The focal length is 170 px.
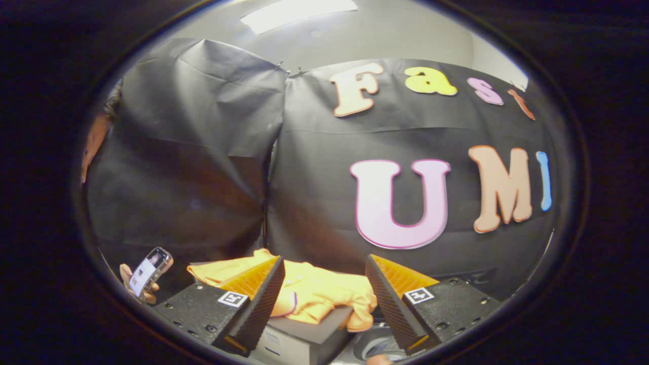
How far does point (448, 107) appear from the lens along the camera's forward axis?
38.5cm

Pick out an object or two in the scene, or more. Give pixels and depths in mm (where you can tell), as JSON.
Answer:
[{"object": "phone", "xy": [148, 270]}, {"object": "dark-topped box", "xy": [309, 334]}, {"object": "orange garment", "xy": [314, 296], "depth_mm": 217}]

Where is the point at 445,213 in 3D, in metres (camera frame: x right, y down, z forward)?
(0.301, 0.073, 0.349)

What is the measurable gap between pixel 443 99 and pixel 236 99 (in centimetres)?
77.3

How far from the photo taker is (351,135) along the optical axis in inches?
19.40

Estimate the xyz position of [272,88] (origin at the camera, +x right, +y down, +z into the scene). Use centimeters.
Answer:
(-27.0, -55.2, 62.6)

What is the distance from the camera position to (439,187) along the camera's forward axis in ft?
1.200

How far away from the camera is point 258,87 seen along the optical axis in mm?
568

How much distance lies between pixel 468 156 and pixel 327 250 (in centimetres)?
51.6

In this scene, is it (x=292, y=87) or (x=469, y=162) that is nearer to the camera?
(x=469, y=162)

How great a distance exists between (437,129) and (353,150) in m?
0.280

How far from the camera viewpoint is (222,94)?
0.430 metres

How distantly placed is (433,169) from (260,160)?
1.780ft

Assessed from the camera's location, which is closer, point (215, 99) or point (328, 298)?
point (328, 298)

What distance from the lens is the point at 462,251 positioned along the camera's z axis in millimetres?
296

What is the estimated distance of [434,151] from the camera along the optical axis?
1.279 ft

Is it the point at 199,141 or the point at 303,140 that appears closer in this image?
the point at 199,141

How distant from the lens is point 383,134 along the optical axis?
1.498ft
